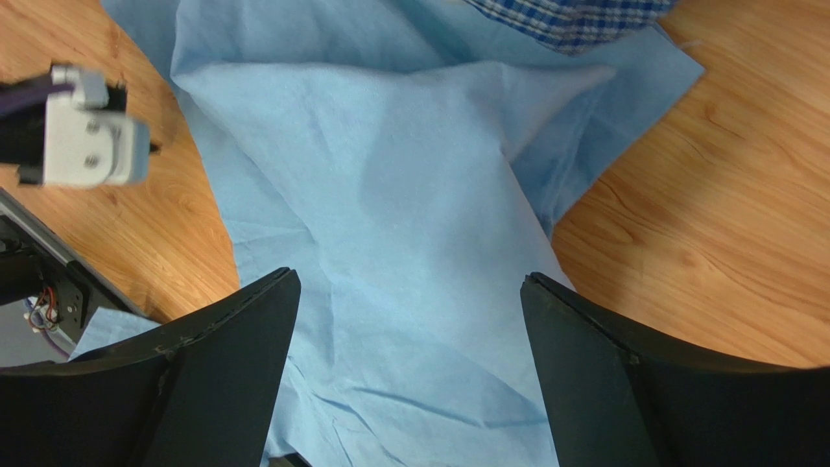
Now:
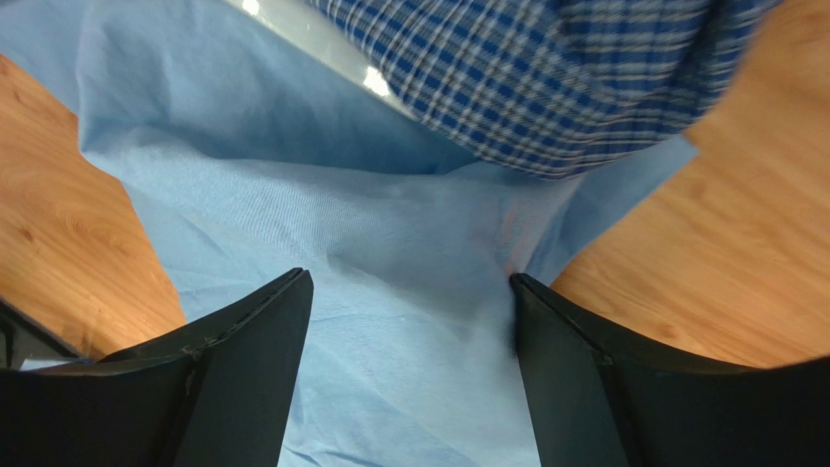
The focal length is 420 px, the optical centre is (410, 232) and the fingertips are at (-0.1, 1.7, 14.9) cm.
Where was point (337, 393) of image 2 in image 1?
[367, 332]
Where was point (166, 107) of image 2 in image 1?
[240, 47]
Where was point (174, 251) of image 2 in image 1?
[233, 203]
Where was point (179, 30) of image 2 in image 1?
out of view
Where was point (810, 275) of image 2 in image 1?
[827, 189]
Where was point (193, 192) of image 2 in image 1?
[249, 90]
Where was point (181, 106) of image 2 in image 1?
[253, 45]
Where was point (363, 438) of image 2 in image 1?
[389, 373]
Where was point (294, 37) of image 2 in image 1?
out of view
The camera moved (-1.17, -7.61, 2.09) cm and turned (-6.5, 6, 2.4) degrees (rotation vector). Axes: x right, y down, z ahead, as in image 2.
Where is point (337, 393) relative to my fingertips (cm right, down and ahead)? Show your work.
Same point in image 1: (367, 332)
Lens distortion: small
With the camera's turn undone = (367, 332) rotated by (6.5, -6, -2.4) degrees = (326, 287)
Parallax in y = 287 - 393 = -106 px
Pixels from centre = 287 - 232 = 55 px
Depth = (focal length * move down - pixels from centre * move ahead) / parallax = (420 * (-7.61) - 55 * 2.09) / (-106) = (-3196.2 - 114.95) / (-106) = -3311.15 / (-106) = 31.2 cm
Right of the camera = (x - centre x) * depth / focal length = (337 - 410) * 31.2 / 420 = -5.4 cm
Down from the camera = (y - centre y) * depth / focal length = (393 - 232) * 31.2 / 420 = 12.0 cm
From the fingertips = (right, down, depth) - fingertips = (-5.4, 12.0, 31.2) - (-0.1, 1.7, 14.9) = (-5.3, 10.3, 16.3) cm
Between the fingers? no
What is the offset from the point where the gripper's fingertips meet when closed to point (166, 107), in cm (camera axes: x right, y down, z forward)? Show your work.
Same point in image 1: (240, 47)
Lens distortion: small
With the camera's turn undone = (240, 47) rotated by (6.5, -6, -2.4) degrees = (164, -16)
Parallax in y = -16 - 107 = -123 px
Pixels from centre = -16 - 232 = -248 px
Depth = (focal length * move down - pixels from centre * move ahead) / parallax = (420 * (-7.61) - (-248) * 2.09) / (-123) = (-3196.2 - (-518.32)) / (-123) = -2677.88 / (-123) = 21.8 cm
Right of the camera = (x - centre x) * depth / focal length = (166 - 410) * 21.8 / 420 = -12.7 cm
Down from the camera = (y - centre y) * depth / focal length = (107 - 232) * 21.8 / 420 = -6.5 cm
From the fingertips = (right, down, depth) - fingertips = (-12.7, -6.5, 21.8) - (-0.1, 1.7, 14.9) = (-12.6, -8.2, 6.9) cm
Between the fingers? no
